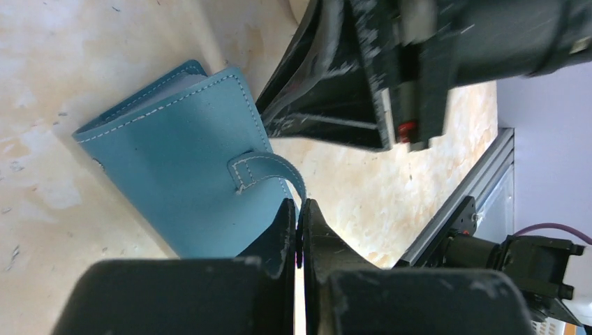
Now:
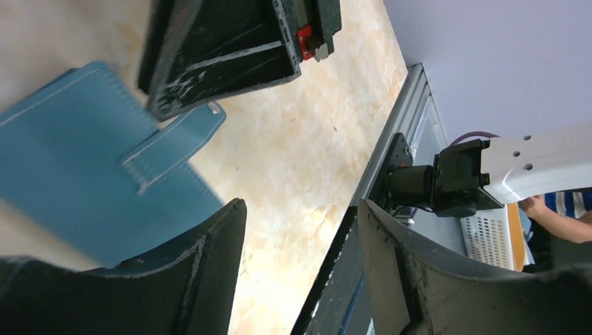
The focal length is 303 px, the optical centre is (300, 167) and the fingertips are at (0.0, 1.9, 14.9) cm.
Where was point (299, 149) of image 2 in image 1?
[371, 190]
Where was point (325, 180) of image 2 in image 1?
[385, 227]
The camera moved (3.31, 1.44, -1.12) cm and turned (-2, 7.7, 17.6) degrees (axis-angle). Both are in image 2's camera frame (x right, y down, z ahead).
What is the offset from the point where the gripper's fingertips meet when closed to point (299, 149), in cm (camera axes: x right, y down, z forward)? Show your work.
Same point in image 1: (371, 190)
Lens distortion: small
Without the rotation = (371, 190) rotated by (2, -7.7, -17.6) degrees = (332, 163)
Shift in x = 332 - 299 = 33 px
Pixels from centre = 332 - 300 = 32 px
Depth = (focal length · move right - pixels from centre · move ahead) / shift = (303 · 3.31 - 32 · (-1.12)) / 33 = (1002.93 - (-35.84)) / 33 = 1038.77 / 33 = 31.5 cm
Right of the camera = (x - centre x) · depth / focal length = (299 - 300) · 31.5 / 303 = -0.1 cm
Down from the camera = (y - centre y) · depth / focal length = (149 - 167) · 31.5 / 303 = -1.9 cm
From the fingertips = (right, down, depth) - fingertips = (-0.1, -1.9, 31.5) - (0.0, 1.9, 14.9) = (-0.1, -3.8, 16.6) cm
Between the fingers? no
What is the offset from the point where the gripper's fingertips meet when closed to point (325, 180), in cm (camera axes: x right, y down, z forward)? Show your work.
Same point in image 1: (385, 227)
Lens distortion: small
Without the rotation = (385, 227) rotated by (2, -7.7, -17.6) degrees = (355, 193)
Shift in x = 355 - 325 = 30 px
Pixels from centre = 355 - 300 = 55 px
Depth = (focal length · move right - pixels from centre · move ahead) / shift = (303 · 3.31 - 55 · (-1.12)) / 30 = (1002.93 - (-61.6)) / 30 = 1064.53 / 30 = 35.5 cm
Right of the camera = (x - centre x) · depth / focal length = (325 - 300) · 35.5 / 303 = 2.9 cm
Down from the camera = (y - centre y) · depth / focal length = (180 - 167) · 35.5 / 303 = 1.5 cm
From the fingertips = (right, down, depth) - fingertips = (2.9, 1.5, 35.5) - (0.0, 1.9, 14.9) = (2.9, -0.4, 20.6) cm
Between the fingers? no
